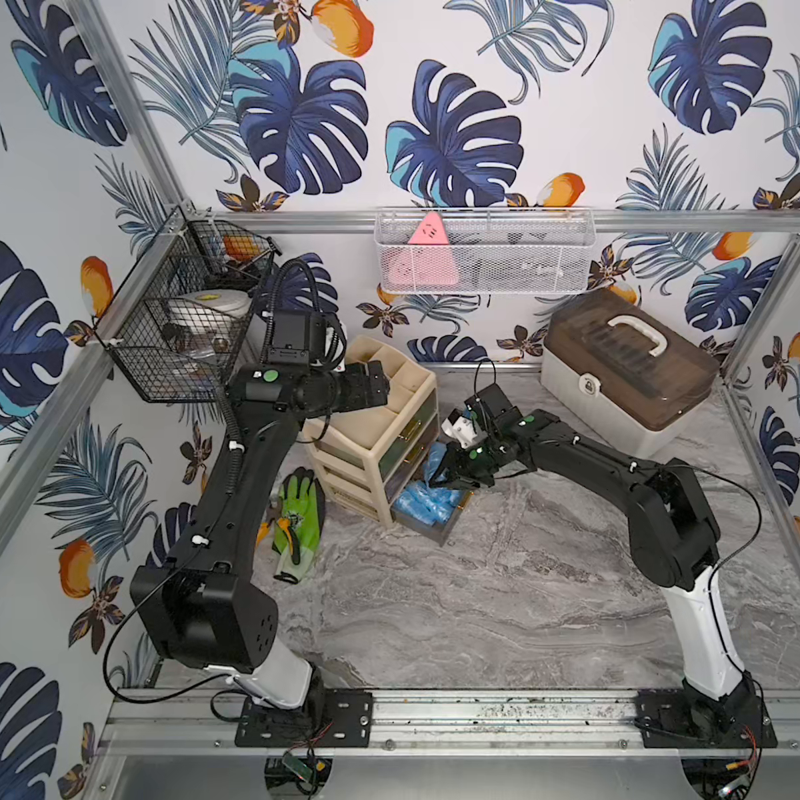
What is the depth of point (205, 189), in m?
0.926
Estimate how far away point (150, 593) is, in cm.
41.9
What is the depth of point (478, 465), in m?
0.826
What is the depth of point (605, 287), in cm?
110.6
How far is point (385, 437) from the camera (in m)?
0.791
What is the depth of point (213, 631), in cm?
43.4
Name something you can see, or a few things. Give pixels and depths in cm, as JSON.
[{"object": "blue bag roll one", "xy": [406, 503], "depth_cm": 95.0}, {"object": "blue bag roll two", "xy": [439, 511], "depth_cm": 94.1}, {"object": "green black work glove", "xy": [303, 510], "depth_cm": 97.6}, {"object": "brown lid storage box", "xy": [638, 380], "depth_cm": 93.6}, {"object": "pink triangle item", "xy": [429, 251], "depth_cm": 94.3}]
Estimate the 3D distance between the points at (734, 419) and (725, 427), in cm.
6.0
